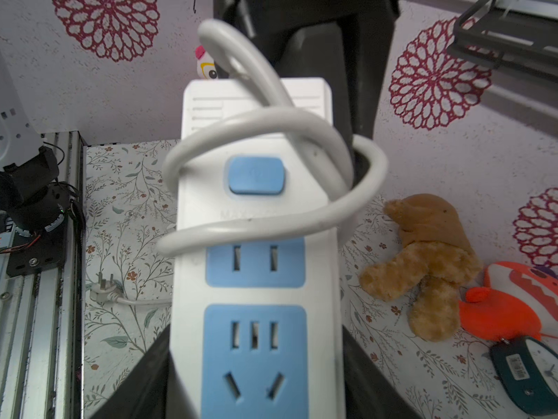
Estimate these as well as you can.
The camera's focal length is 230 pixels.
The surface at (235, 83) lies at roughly 8.1 cm from the camera.
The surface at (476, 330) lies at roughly 44.5 cm from the camera.
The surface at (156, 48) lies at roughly 56.3 cm from the camera.
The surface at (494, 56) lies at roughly 41.5 cm from the camera.
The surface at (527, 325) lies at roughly 42.6 cm from the camera.
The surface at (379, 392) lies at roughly 7.0 cm from the camera.
